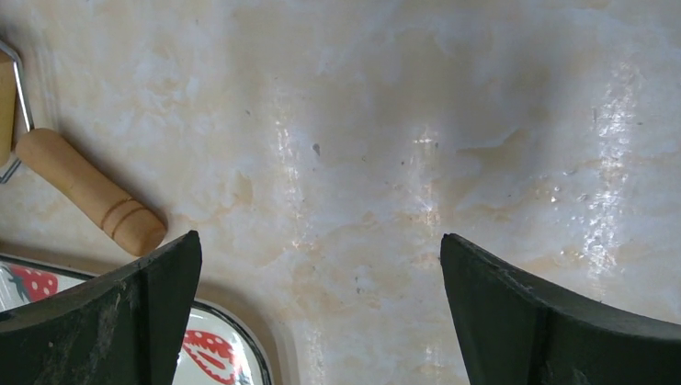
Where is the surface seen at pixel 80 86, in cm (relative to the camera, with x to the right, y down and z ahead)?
(-17.4, -7.1, 25.8)

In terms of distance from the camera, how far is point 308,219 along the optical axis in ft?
0.730

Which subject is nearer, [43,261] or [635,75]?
[635,75]

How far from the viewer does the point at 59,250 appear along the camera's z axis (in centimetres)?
33.4

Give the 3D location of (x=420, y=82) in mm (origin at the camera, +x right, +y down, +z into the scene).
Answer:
(35, -49, 175)

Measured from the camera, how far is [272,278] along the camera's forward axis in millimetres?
247

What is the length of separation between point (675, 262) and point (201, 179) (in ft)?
0.780

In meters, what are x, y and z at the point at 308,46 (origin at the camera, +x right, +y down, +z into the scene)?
(-0.016, -0.070, 0.189)

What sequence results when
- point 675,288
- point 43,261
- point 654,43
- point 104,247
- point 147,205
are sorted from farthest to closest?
1. point 43,261
2. point 104,247
3. point 147,205
4. point 675,288
5. point 654,43

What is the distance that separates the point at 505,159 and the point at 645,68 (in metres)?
0.057

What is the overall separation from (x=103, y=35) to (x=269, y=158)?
5.20 inches

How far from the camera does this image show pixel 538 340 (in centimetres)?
8.3

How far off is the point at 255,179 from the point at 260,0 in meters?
0.094

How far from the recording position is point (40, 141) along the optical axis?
0.260 meters

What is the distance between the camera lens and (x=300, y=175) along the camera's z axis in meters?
0.215

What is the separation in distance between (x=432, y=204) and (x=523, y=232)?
0.137 feet

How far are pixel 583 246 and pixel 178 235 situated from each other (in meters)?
0.235

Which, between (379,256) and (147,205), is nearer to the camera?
(379,256)

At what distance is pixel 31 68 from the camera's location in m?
0.271

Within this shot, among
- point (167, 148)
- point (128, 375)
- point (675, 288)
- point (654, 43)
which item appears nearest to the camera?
point (128, 375)

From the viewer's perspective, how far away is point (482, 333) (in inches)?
4.40

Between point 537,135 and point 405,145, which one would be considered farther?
point 405,145

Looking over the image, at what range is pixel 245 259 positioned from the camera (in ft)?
0.822
